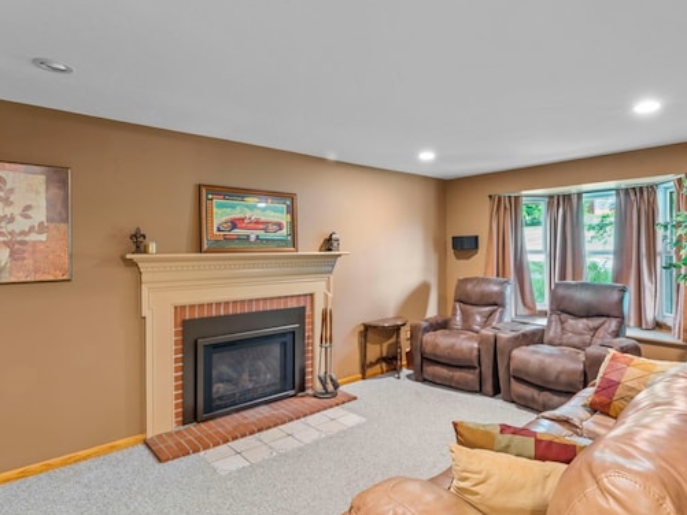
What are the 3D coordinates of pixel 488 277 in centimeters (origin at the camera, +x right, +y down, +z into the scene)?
(174, 23, 505)

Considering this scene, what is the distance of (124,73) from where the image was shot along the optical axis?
231cm

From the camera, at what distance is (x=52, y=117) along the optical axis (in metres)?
2.90

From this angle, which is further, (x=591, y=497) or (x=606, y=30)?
(x=606, y=30)

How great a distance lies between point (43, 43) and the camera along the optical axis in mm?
1978

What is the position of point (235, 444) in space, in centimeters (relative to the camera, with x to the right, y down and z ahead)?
(-78, 136, 323)

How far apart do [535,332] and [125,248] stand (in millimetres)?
3733

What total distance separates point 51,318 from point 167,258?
808 mm

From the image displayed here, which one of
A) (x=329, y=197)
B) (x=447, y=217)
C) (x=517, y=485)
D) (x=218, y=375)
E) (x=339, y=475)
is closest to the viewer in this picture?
(x=517, y=485)

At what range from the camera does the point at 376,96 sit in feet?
8.55

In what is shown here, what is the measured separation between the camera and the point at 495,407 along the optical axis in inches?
152

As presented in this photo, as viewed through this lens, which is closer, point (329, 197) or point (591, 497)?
point (591, 497)

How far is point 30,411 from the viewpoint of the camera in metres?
2.90

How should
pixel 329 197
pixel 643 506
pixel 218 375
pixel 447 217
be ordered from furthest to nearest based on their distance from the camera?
pixel 447 217, pixel 329 197, pixel 218 375, pixel 643 506

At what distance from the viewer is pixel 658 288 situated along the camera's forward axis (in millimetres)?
4252

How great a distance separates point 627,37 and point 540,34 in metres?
0.39

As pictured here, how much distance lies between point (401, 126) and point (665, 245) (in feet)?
10.1

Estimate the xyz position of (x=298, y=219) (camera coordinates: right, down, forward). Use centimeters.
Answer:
(-43, -37, 421)

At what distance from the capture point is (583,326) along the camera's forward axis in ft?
13.2

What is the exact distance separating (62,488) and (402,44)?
3.17 metres

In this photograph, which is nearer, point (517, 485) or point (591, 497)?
point (591, 497)

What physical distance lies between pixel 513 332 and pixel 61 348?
371 centimetres

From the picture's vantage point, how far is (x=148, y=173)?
333cm
